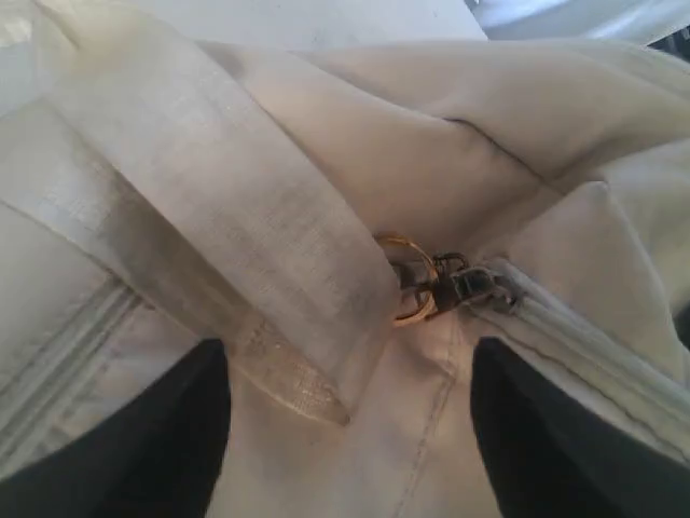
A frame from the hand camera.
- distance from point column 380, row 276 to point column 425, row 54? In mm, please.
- I get 69 mm.
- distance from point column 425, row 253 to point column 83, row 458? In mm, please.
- I get 121 mm.
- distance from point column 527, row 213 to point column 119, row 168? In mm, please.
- I get 120 mm.
